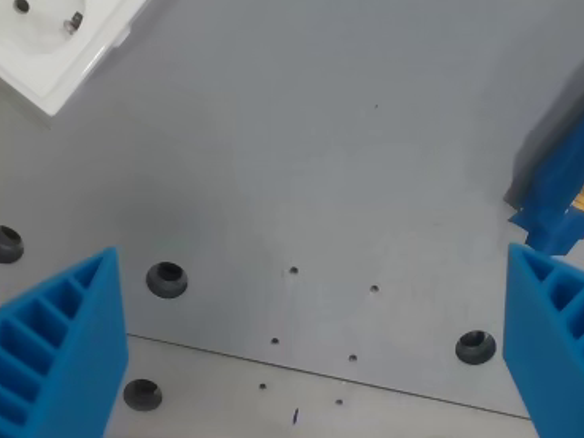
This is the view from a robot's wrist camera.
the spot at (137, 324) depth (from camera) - 42.5 cm
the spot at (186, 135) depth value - 39.0 cm
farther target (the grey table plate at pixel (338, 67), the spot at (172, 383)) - the spot at (172, 383)
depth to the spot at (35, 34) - 33.5 cm
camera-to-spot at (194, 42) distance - 37.6 cm
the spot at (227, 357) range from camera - 43.1 cm
